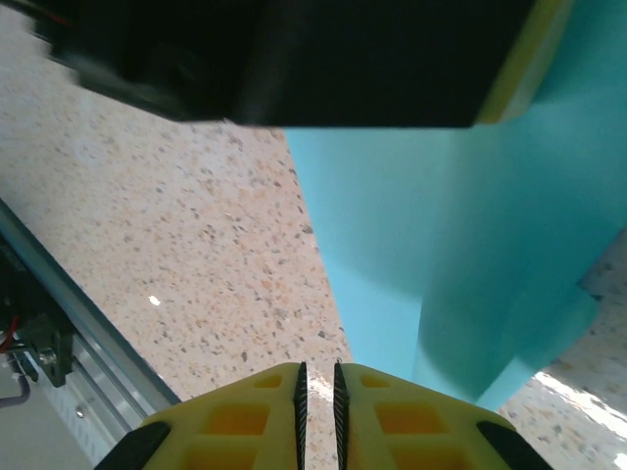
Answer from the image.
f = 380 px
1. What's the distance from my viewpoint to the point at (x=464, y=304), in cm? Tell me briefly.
The point at (x=464, y=304) appears at a camera distance of 11cm.
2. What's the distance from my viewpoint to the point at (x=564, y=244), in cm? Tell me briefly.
The point at (x=564, y=244) appears at a camera distance of 9cm.
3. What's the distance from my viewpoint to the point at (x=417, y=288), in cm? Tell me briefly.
The point at (x=417, y=288) appears at a camera distance of 12cm.
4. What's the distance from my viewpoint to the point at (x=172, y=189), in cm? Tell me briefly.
The point at (x=172, y=189) appears at a camera distance of 18cm.
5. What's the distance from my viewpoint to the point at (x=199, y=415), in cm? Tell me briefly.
The point at (x=199, y=415) appears at a camera distance of 7cm.
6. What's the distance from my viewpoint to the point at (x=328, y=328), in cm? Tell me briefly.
The point at (x=328, y=328) appears at a camera distance of 14cm.
